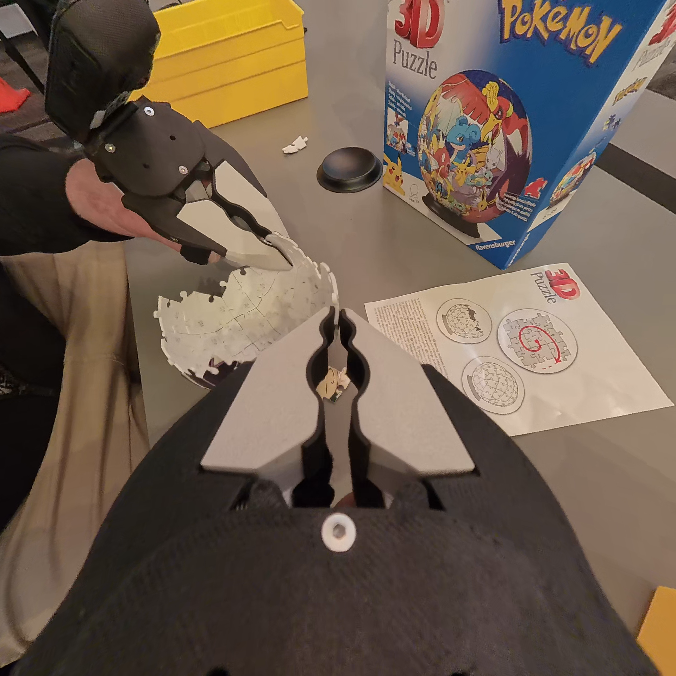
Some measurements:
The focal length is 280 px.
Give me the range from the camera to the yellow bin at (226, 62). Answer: 16.7 in
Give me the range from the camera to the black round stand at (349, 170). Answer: 14.8 in
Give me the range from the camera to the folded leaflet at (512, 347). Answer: 9.9 in
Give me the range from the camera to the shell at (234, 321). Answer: 9.4 in
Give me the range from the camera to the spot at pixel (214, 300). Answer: 9.7 in
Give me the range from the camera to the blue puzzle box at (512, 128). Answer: 8.2 in
